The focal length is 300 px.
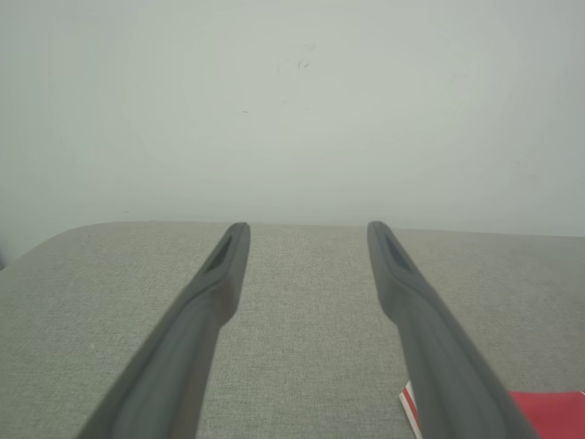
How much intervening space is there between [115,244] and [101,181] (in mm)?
294

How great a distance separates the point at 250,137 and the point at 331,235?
277 millimetres

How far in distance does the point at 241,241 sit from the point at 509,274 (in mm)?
429

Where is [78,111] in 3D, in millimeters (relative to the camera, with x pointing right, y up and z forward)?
(-417, 212, 603)

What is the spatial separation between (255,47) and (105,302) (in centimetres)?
46.6

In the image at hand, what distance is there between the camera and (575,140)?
58.0 centimetres

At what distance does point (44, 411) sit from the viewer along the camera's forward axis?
0.233 meters

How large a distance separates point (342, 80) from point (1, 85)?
25.84 inches

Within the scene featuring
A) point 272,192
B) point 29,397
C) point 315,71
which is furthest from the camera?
point 272,192

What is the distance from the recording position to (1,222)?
0.728m

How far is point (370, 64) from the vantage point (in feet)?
1.760

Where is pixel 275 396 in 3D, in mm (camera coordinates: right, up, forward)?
(-13, -139, 241)

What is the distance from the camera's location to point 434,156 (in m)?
0.611

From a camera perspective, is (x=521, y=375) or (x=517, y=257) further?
(x=517, y=257)

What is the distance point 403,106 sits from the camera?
22.34 inches

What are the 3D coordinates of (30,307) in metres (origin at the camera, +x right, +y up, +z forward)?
(-0.278, -0.094, 0.335)

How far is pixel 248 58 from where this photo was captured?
1.781ft

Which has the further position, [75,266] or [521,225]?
[521,225]

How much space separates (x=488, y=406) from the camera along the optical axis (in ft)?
0.163

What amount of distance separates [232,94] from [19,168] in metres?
0.495

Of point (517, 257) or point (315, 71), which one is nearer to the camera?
point (517, 257)

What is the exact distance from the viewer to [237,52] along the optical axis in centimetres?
53.9

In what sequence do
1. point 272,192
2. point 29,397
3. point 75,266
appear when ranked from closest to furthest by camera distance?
point 29,397 < point 75,266 < point 272,192
